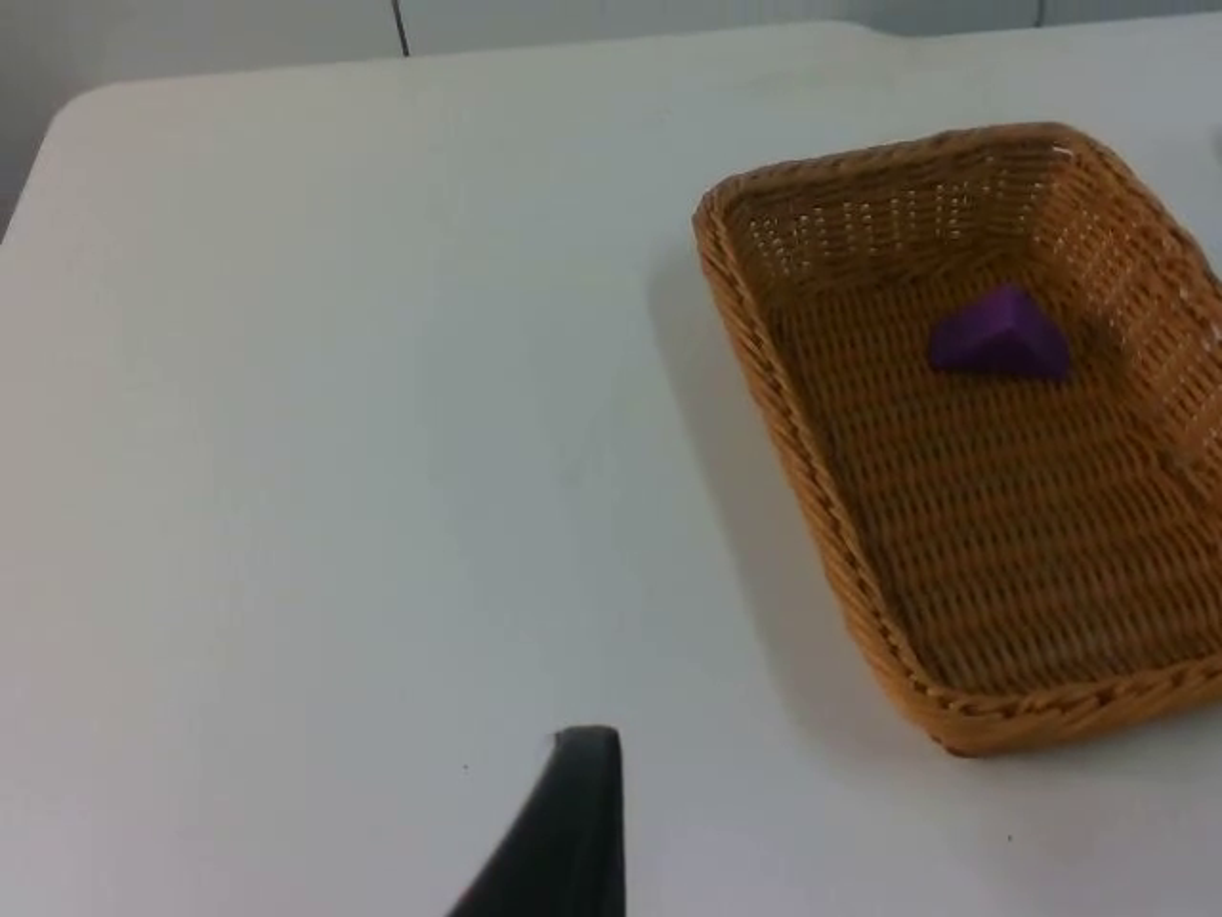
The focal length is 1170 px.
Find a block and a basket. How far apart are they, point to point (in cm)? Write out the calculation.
Block: at (999, 335), depth ≈ 51.5 cm
Basket: at (793, 440), depth ≈ 44.9 cm
Gap in the image plane ≈ 11.0 cm
Depth gap = 51.5 − 44.9 = 6.6 cm
Distance = √(gap in the image plane² + depth gap²) = √(11.0² + 6.6²) = 12.8 cm
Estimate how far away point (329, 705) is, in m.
0.454
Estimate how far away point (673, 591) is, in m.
0.479
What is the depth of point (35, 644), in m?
0.480
